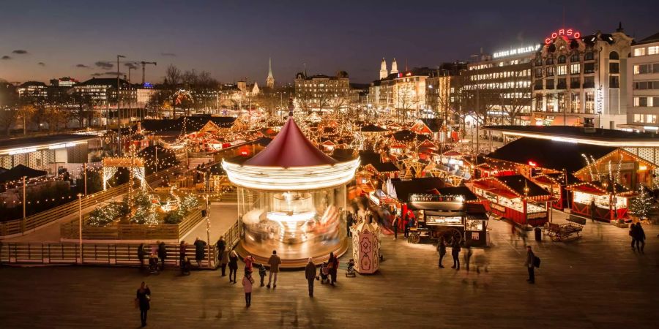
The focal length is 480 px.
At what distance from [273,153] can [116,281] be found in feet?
20.7

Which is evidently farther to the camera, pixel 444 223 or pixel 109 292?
pixel 444 223

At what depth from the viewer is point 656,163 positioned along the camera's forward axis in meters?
29.5

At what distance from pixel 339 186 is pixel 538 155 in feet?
55.8

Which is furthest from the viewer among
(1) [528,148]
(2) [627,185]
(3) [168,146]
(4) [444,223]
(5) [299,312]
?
(3) [168,146]

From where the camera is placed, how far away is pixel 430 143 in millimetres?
44188

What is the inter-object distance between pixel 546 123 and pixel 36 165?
60.2 metres

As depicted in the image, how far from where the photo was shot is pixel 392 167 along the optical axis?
29438 millimetres

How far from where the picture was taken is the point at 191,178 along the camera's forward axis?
31875mm

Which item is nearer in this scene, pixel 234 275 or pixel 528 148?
pixel 234 275

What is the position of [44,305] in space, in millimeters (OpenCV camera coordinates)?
(-7590, 3771, 12789)

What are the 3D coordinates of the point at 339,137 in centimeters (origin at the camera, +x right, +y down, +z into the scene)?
(102, -283, 4950)

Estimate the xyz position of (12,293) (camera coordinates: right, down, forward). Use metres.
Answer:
(-9.03, 3.68, 13.70)

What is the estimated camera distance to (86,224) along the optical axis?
63.3 ft

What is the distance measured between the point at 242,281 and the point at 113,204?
36.1 feet

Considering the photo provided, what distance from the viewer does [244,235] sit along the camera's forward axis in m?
17.7

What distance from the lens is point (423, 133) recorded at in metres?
52.6

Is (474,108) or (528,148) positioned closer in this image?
(528,148)

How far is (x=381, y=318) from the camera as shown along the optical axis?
11969 mm

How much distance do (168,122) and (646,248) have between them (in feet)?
179

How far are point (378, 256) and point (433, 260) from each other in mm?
2215

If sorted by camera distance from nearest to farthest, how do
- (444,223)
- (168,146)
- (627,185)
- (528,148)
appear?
(444,223) → (627,185) → (528,148) → (168,146)

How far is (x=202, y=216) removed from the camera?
23125 mm
